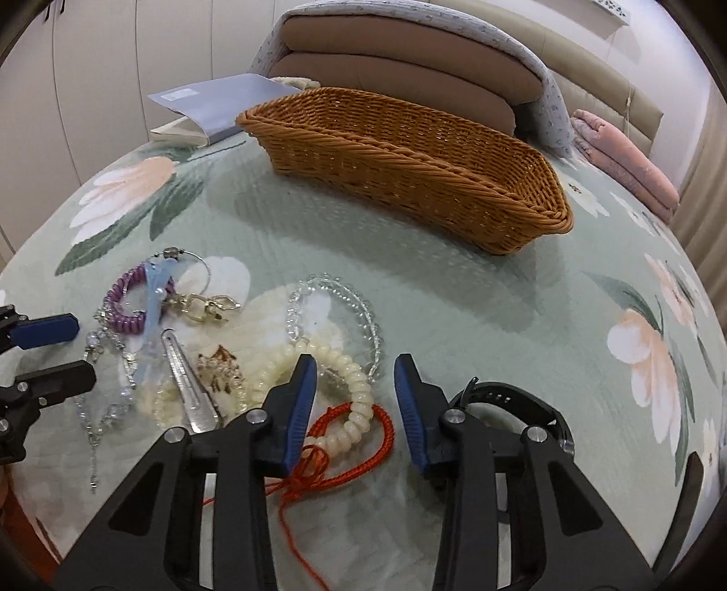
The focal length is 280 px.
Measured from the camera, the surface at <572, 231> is 275 mm away.
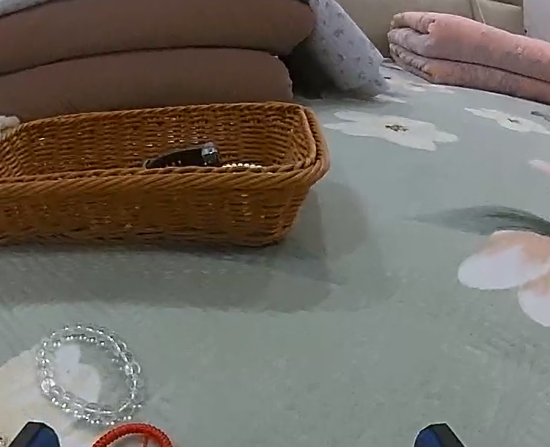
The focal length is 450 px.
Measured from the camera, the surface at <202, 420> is 177 mm away.
